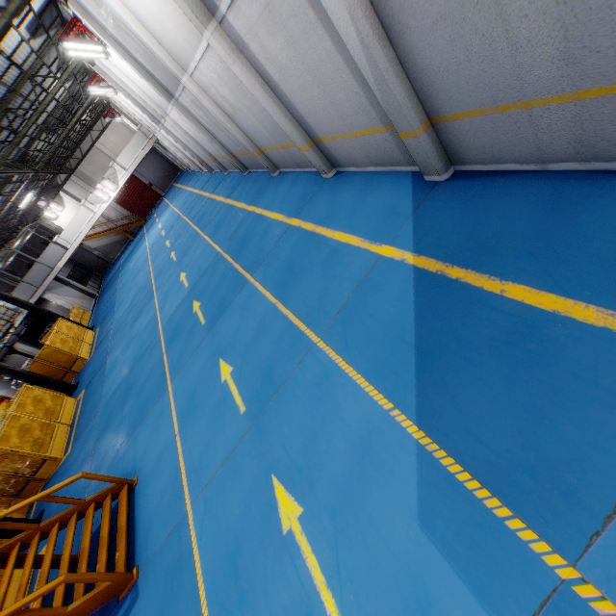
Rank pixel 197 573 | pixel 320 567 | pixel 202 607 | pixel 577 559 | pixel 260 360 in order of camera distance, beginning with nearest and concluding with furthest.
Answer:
pixel 577 559 → pixel 320 567 → pixel 202 607 → pixel 197 573 → pixel 260 360

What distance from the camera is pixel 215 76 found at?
8.47 metres

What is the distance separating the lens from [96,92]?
762 inches

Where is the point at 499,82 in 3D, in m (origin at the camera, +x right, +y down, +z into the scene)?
(2.24, -2.64, 3.61)

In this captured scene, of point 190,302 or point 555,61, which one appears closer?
point 555,61

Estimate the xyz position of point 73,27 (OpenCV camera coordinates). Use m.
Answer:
(-9.26, -11.08, 12.16)

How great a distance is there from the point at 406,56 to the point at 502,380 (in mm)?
4282

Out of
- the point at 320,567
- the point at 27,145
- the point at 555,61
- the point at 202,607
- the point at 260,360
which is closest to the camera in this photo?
the point at 555,61

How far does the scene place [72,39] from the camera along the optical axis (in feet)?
39.0

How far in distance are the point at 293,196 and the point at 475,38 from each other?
685 centimetres

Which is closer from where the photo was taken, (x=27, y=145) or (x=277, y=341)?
(x=277, y=341)

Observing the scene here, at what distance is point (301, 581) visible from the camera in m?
3.66

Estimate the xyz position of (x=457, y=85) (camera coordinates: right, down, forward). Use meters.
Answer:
(1.94, -2.88, 3.98)

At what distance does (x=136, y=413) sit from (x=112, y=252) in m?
35.4

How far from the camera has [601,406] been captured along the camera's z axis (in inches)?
106

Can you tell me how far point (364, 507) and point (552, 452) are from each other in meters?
2.04

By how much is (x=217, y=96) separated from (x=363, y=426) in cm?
1050

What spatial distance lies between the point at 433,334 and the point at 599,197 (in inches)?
95.2

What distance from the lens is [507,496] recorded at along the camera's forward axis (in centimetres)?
281

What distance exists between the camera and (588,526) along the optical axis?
2404mm

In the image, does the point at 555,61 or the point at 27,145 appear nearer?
the point at 555,61

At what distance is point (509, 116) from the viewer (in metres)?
3.89

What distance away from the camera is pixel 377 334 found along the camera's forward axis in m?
4.75
